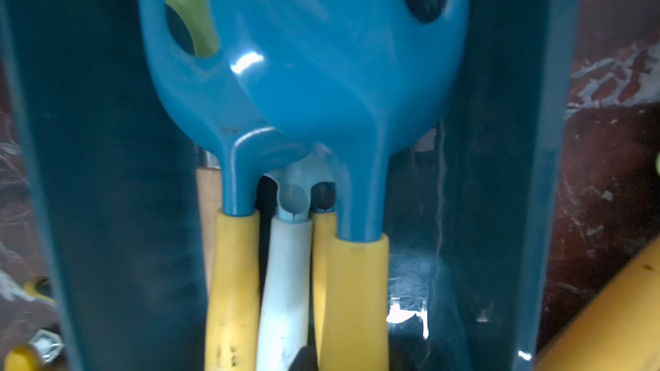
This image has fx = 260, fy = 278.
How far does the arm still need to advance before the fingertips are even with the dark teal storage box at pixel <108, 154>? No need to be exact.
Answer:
Approximately 0.04 metres.
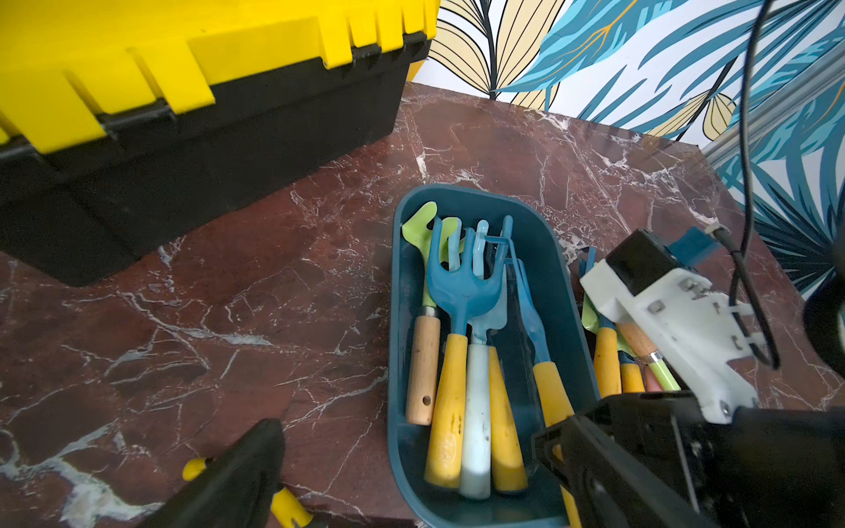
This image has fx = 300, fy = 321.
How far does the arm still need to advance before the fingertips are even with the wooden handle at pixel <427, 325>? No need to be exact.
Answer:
Approximately 0.14 metres.
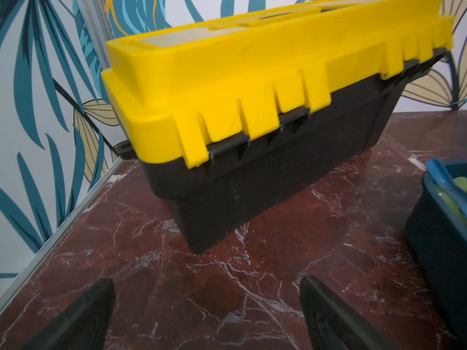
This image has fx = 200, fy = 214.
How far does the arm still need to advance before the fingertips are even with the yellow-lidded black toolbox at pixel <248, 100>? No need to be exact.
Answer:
Approximately 0.06 metres.
